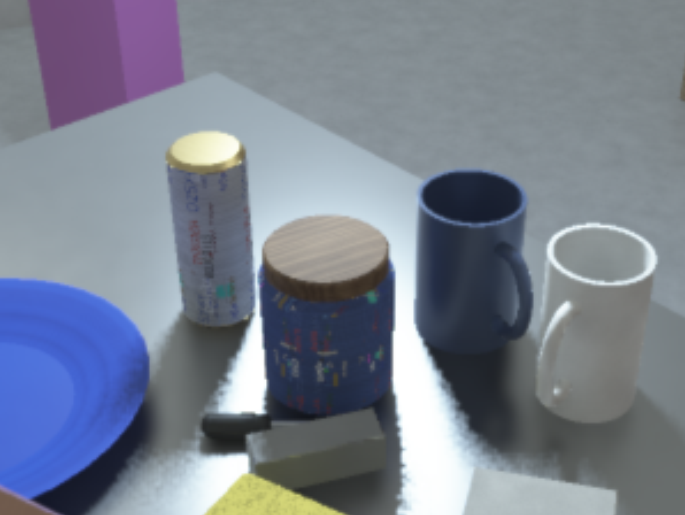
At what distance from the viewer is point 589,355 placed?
2.322ft

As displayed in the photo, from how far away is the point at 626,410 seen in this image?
0.74 m

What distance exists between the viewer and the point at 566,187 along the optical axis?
2666mm

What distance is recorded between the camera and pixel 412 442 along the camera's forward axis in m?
0.73

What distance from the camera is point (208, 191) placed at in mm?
761

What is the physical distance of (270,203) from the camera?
96.9 centimetres

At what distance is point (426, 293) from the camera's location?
78.9 centimetres

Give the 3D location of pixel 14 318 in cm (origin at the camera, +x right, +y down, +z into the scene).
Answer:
(-22.9, 4.3, 82.6)

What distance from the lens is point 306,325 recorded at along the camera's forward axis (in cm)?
70.3

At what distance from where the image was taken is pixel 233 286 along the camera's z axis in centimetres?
80.8
